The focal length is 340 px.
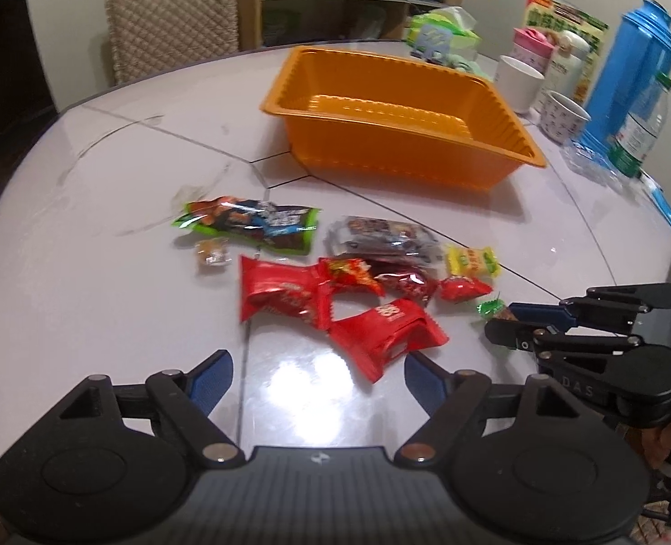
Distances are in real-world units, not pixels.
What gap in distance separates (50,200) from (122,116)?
174 millimetres

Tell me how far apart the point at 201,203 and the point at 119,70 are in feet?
3.231

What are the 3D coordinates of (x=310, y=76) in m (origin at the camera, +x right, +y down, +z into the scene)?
(-0.031, -0.261, 0.397)

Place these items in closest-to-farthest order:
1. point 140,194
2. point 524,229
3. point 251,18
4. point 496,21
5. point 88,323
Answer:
point 88,323 < point 140,194 < point 524,229 < point 251,18 < point 496,21

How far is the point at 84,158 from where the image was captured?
313 mm

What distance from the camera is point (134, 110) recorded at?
0.379 meters

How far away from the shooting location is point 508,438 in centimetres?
6.0

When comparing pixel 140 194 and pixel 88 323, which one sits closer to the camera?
pixel 88 323

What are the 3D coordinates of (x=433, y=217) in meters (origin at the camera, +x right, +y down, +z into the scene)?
(0.091, -0.051, 0.303)

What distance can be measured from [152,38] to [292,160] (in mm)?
943

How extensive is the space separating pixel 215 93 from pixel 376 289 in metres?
0.376

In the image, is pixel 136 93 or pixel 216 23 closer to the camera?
pixel 136 93

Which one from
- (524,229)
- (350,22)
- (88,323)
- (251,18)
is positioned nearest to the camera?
(88,323)

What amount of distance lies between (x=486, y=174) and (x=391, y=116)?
6.40 inches

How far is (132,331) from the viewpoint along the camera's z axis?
0.207m

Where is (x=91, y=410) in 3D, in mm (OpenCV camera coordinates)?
(-70, 40, 73)

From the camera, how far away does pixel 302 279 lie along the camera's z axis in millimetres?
214

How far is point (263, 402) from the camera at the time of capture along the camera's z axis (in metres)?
0.194

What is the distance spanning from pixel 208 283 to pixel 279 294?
0.068 meters

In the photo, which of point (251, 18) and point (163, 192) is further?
point (251, 18)

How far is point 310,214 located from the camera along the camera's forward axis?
9.96 inches

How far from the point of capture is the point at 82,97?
936 mm

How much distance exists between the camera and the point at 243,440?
179 millimetres
